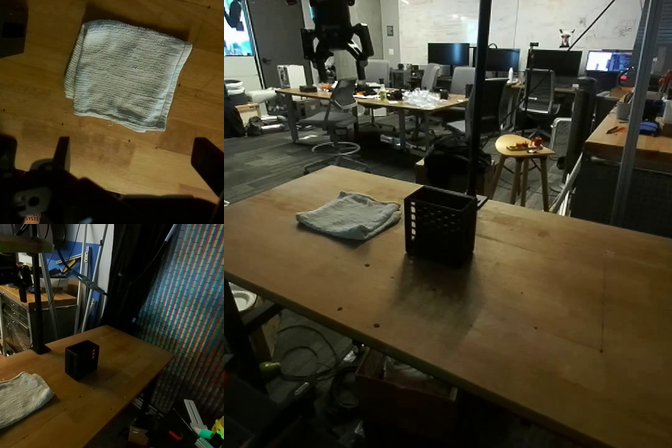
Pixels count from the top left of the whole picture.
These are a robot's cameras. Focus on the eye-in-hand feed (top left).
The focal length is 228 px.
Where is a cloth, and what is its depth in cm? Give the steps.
Position in the image: (127, 76)
Opposite edges: (70, 58), (174, 91)
Apparent span = sqrt((174 - 70)**2 + (91 - 58)**2) = 109 px
Physical span ~ 22.9 cm
Distance from the camera = focal length * physical span / apparent span = 228 * 22.9 / 109 = 47.9 cm
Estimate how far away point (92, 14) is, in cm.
45.1
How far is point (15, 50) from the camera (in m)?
0.435
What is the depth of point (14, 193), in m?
0.097
